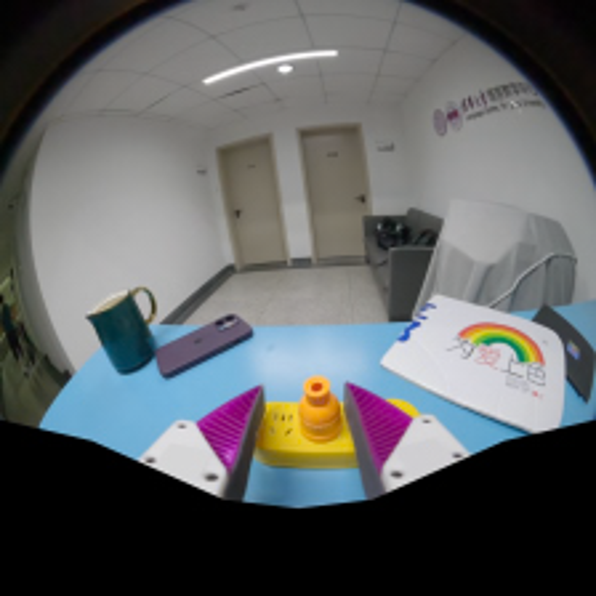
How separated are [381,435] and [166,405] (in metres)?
0.261

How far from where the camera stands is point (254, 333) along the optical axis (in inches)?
14.50

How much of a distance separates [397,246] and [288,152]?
6.503 ft

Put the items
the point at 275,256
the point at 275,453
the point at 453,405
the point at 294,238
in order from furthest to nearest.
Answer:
the point at 275,256 > the point at 294,238 > the point at 453,405 > the point at 275,453

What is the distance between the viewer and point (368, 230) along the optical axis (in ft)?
9.738

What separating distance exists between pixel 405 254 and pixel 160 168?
2.593 meters

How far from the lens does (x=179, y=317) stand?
7.663 ft

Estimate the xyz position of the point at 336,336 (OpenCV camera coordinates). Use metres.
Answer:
(0.056, 0.057, 0.335)

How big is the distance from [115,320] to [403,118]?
11.935 feet

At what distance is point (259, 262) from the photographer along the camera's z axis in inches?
145.09

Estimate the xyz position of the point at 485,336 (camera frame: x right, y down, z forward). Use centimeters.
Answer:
(26.7, 5.6, 24.7)

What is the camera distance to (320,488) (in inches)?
5.52

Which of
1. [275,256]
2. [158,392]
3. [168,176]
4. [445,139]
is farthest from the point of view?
[275,256]

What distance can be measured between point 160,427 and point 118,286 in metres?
1.937

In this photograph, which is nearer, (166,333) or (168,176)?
(166,333)

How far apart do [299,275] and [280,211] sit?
39.62 inches

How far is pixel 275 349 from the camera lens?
32.6 cm

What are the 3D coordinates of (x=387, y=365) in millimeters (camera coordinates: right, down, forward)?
(106, 82, 257)

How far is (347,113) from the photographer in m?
2.433

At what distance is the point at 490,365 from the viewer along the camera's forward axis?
0.199m

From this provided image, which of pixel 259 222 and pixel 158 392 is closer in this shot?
pixel 158 392

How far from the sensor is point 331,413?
0.146 m

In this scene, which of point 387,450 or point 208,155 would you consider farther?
point 208,155
